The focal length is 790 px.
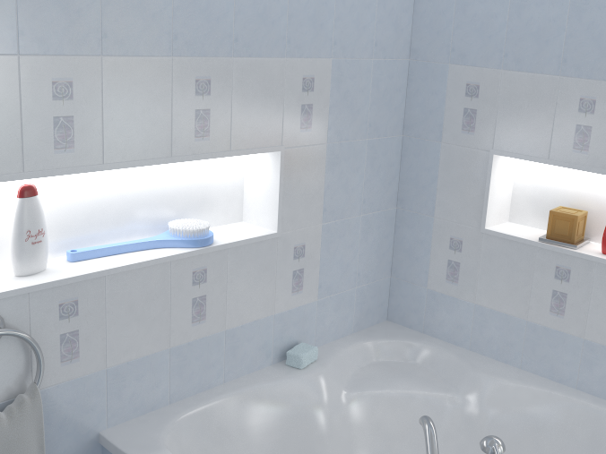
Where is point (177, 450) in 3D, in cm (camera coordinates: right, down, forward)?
(-42, 76, 272)

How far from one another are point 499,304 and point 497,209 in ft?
1.33

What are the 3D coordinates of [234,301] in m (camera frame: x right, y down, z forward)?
(-0.25, 0.28, 3.00)

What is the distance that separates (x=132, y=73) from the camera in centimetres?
247

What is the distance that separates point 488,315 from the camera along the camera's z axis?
3364 mm

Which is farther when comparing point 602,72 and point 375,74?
point 375,74

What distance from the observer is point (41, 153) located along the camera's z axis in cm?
231

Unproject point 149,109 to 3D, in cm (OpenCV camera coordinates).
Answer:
(-48, -37, 254)

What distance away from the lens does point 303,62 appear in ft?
9.80

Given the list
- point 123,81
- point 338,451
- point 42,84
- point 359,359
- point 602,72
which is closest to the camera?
point 42,84

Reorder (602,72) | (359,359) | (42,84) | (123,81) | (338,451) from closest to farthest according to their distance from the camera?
(42,84)
(123,81)
(602,72)
(338,451)
(359,359)

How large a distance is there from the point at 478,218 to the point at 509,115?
1.50 ft

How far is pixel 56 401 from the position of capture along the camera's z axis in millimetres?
2528

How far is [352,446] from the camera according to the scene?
318 centimetres

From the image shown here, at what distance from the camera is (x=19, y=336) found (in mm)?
2334

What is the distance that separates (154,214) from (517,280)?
4.87ft

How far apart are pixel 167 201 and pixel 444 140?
1225mm

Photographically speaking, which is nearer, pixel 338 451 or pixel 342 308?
pixel 338 451

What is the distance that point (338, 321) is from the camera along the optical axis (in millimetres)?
3488

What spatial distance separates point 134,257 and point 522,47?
1.67m

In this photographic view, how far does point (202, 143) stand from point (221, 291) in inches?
22.2

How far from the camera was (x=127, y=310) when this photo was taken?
265cm

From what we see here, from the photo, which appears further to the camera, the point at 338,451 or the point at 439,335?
the point at 439,335
